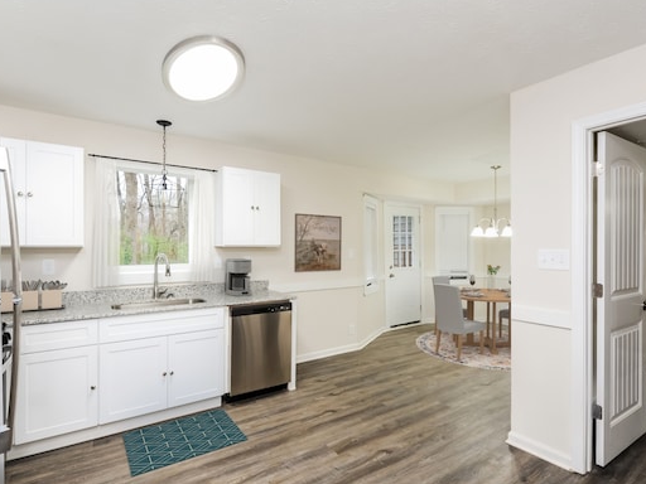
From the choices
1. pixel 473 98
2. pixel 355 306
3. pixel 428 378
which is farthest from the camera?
pixel 355 306

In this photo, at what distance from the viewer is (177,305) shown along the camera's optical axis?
2.76 m

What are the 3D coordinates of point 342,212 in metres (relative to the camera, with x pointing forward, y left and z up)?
(4.54, -0.24, 0.37)

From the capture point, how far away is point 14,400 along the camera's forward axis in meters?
1.10

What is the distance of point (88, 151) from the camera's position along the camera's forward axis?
9.46ft

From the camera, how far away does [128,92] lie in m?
2.39

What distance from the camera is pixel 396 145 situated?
371cm

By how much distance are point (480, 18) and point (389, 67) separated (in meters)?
0.54

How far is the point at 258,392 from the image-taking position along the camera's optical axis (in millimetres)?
3142

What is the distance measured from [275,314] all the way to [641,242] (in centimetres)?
274

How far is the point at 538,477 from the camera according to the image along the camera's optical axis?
209cm

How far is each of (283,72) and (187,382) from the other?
2.33 metres

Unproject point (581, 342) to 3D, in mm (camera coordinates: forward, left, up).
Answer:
(2131, -1494, -586)

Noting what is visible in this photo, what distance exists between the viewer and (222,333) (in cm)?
289

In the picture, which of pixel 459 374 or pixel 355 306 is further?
pixel 355 306

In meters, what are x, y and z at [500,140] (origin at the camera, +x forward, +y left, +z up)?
(3.53, -1.69, 0.97)

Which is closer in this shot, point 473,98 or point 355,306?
point 473,98

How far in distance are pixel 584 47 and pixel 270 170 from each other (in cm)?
276

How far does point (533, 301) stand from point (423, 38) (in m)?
1.72

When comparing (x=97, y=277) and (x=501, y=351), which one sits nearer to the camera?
(x=97, y=277)

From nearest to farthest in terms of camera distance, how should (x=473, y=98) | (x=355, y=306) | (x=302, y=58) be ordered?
(x=302, y=58), (x=473, y=98), (x=355, y=306)

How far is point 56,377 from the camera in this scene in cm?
219

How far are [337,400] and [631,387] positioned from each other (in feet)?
6.73
